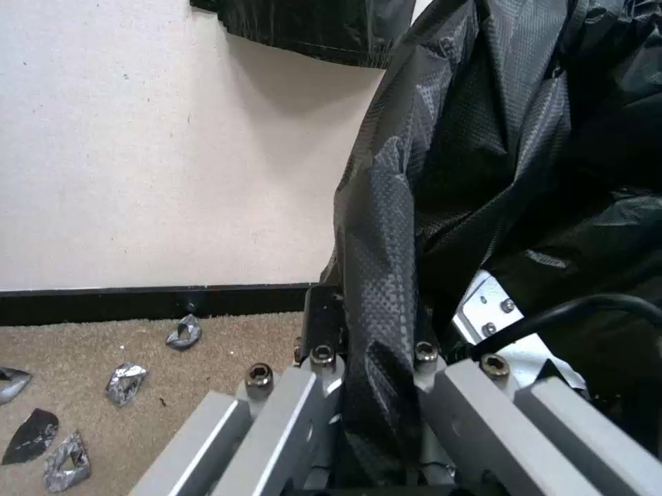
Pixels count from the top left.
pixel 582,131 vs pixel 420,384 farther ... pixel 582,131
pixel 57,203 distance from viewpoint (centimetres) ... 49.2
depth difference (pixel 521,154 farther than pixel 309,393) (centimetres) ... 7.4
distance between pixel 420,384 and pixel 294,100 (centimetres) ... 46.9
camera depth of pixel 261,443 (centimetres) ... 7.5
